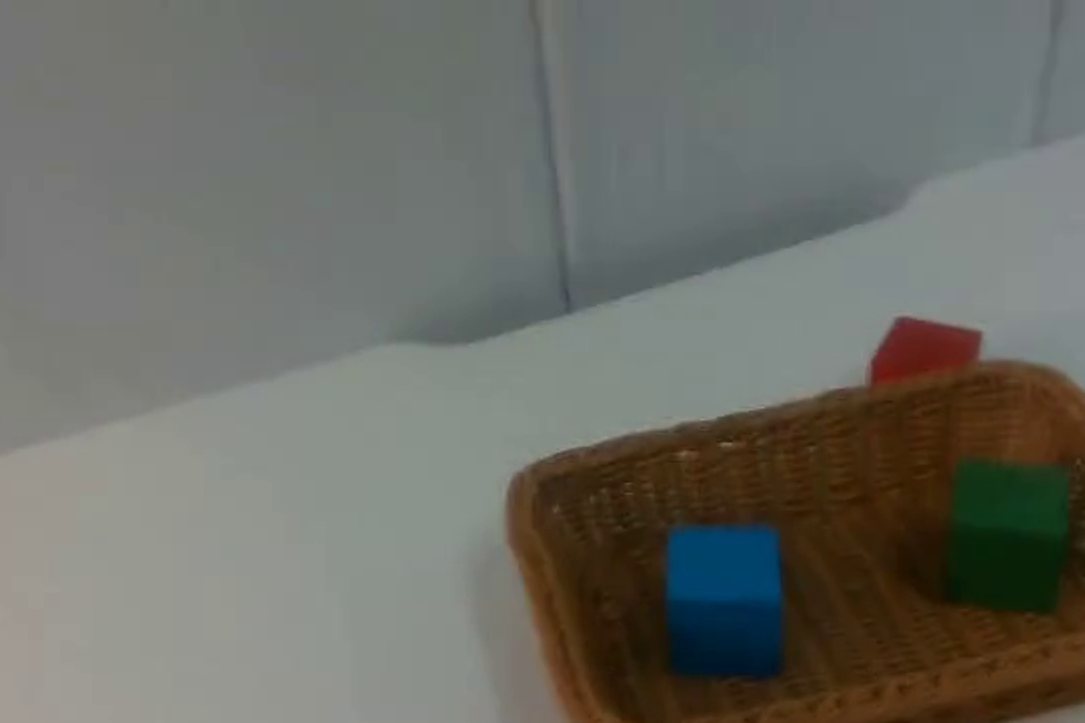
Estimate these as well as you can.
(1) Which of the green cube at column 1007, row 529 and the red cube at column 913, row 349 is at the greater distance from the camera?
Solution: red cube
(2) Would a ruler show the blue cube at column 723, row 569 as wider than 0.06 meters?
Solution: No
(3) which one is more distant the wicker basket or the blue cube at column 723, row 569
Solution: wicker basket
